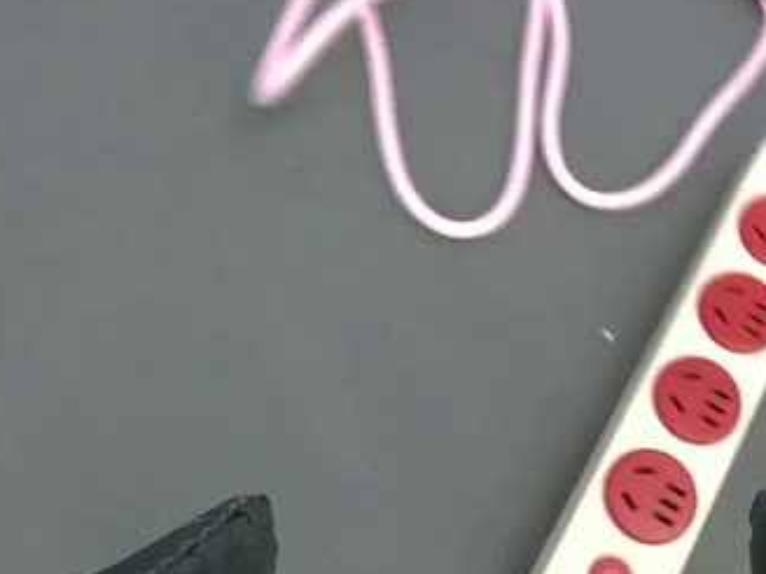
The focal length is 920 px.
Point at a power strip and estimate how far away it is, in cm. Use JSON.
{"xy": [608, 572], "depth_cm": 33.2}
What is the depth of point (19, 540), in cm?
33.0
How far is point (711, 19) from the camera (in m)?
0.463
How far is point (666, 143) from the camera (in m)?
0.434
